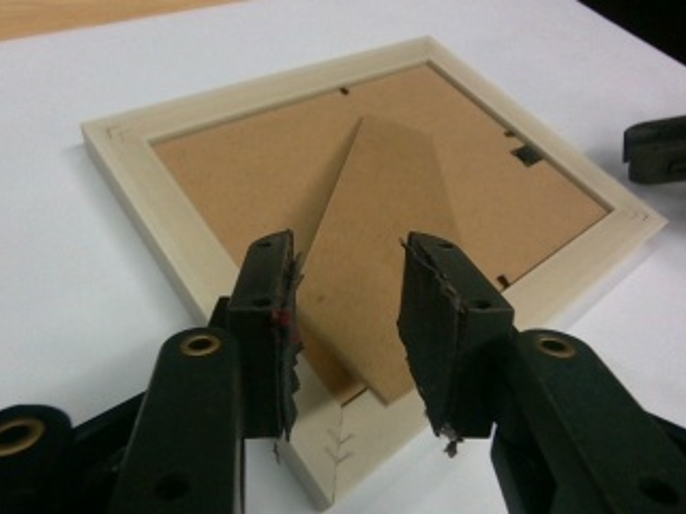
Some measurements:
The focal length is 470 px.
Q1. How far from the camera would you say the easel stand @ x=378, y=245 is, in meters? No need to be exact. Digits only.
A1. 0.17

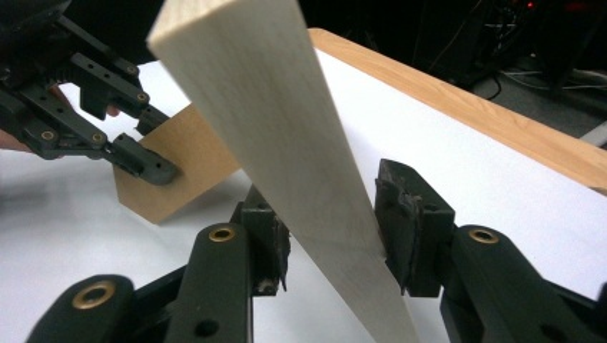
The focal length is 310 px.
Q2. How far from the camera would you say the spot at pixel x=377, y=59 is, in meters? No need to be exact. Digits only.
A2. 0.51

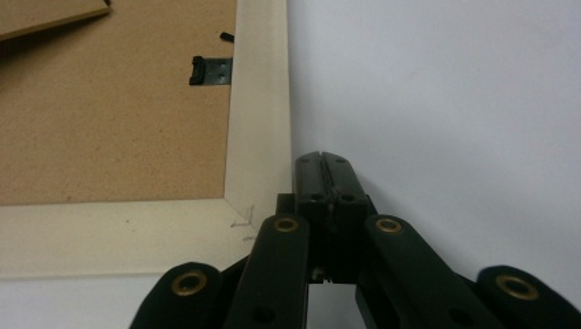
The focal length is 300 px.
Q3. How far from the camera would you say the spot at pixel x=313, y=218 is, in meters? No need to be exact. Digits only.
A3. 0.08

